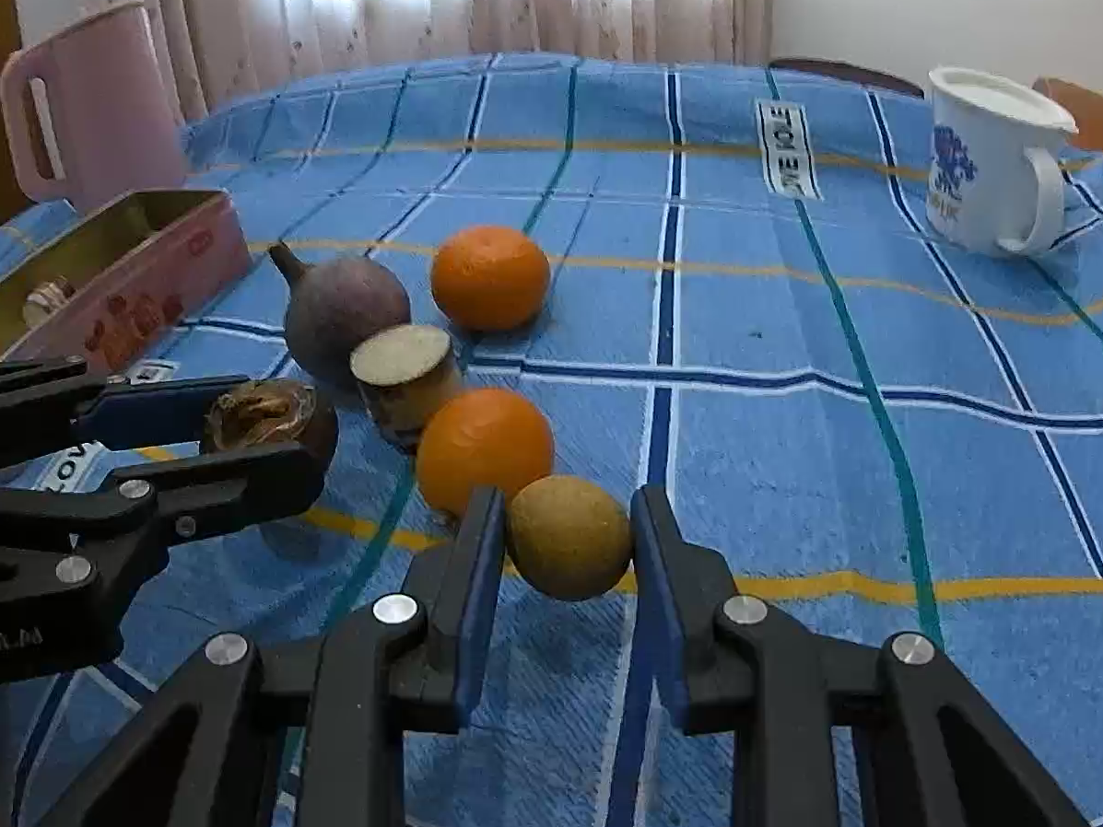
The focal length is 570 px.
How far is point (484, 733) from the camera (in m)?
0.103
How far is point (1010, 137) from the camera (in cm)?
21.7
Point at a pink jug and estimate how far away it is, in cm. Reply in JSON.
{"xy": [113, 122], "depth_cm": 38.2}
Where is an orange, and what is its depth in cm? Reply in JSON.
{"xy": [487, 437], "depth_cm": 14.3}
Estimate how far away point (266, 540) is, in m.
0.147
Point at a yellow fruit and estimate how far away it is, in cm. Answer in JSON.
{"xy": [569, 537], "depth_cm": 10.7}
